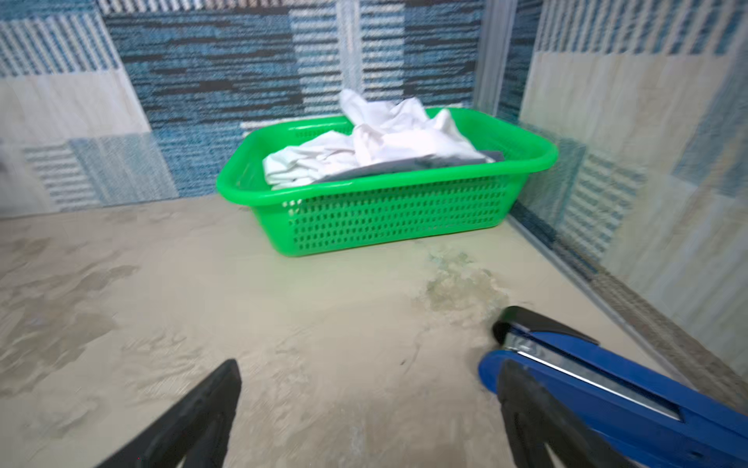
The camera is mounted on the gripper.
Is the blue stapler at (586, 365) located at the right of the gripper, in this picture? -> yep
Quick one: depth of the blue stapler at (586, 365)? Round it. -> around 0.18m
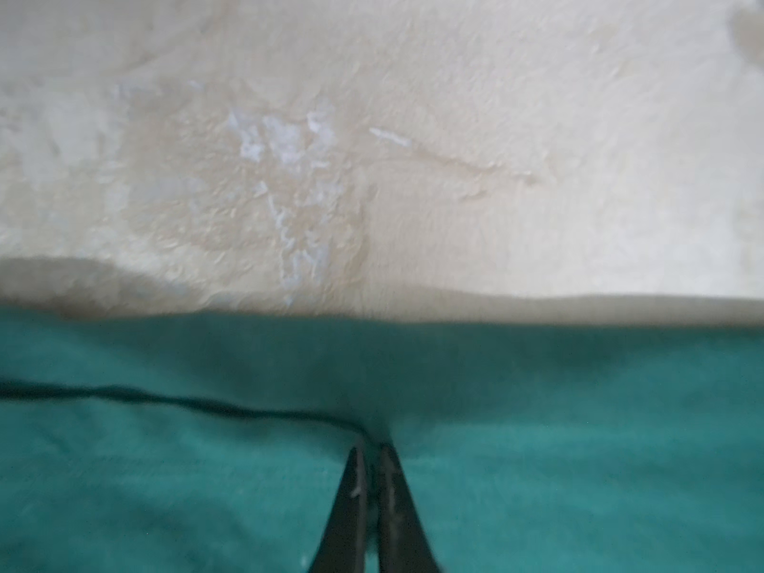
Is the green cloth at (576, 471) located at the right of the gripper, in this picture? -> yep
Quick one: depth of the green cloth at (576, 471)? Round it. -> around 0.10m
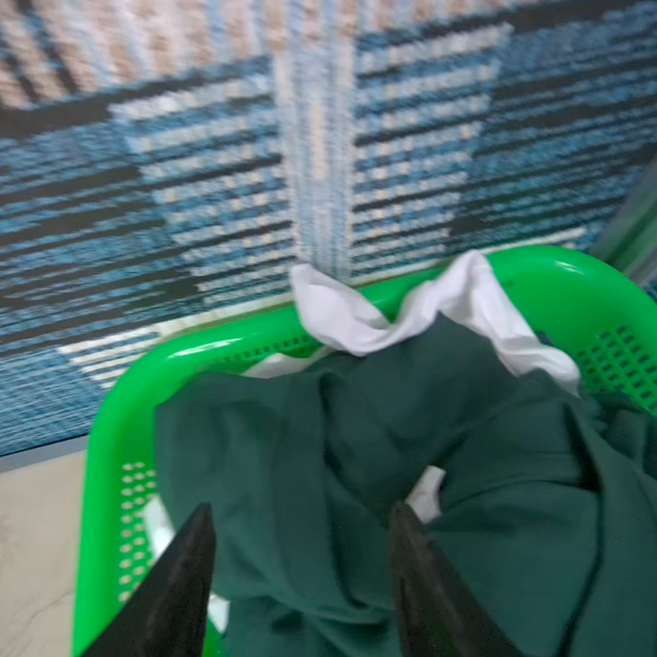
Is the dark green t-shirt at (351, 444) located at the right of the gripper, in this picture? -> yep
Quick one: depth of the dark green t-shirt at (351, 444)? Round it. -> around 0.20m
